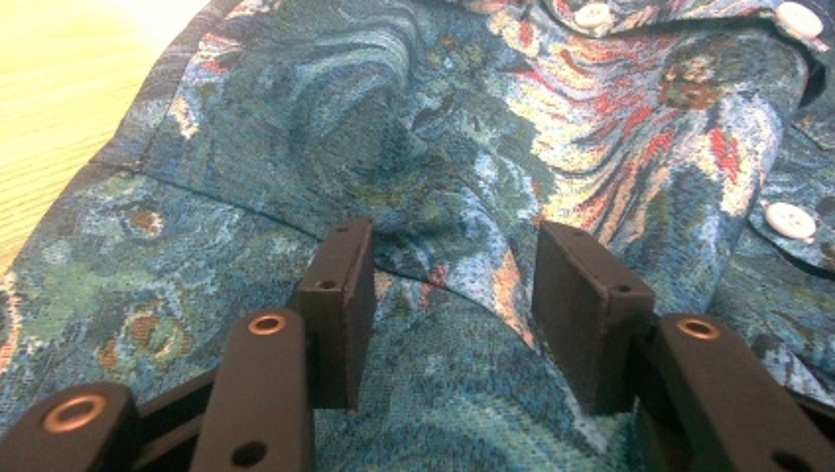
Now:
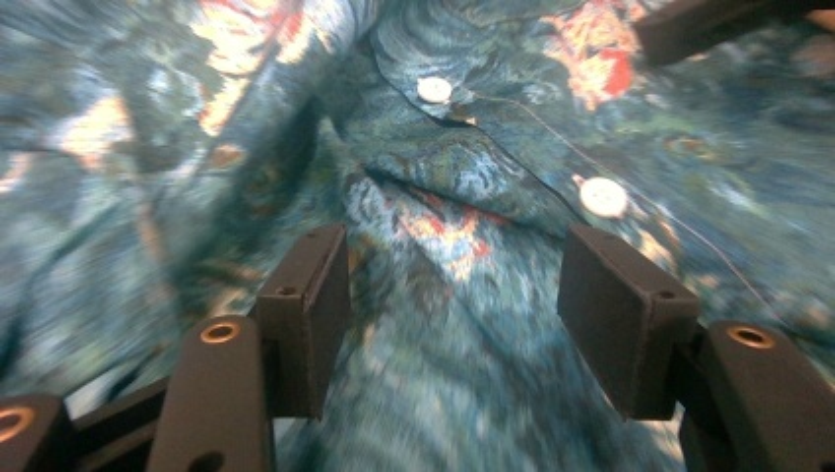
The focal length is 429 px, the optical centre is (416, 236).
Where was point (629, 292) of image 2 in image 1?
on the gripper
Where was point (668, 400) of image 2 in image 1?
on the gripper
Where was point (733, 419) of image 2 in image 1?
on the gripper
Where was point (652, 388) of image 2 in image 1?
on the gripper
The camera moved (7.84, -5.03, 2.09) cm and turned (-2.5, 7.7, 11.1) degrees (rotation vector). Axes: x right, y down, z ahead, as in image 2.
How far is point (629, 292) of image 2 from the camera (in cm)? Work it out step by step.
Match in image 1: it moves with the camera, so can't triangulate
Depth by eye ≈ 7.7 cm
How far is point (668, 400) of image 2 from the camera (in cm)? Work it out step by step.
Match in image 1: it moves with the camera, so can't triangulate
Depth by eye ≈ 7.5 cm
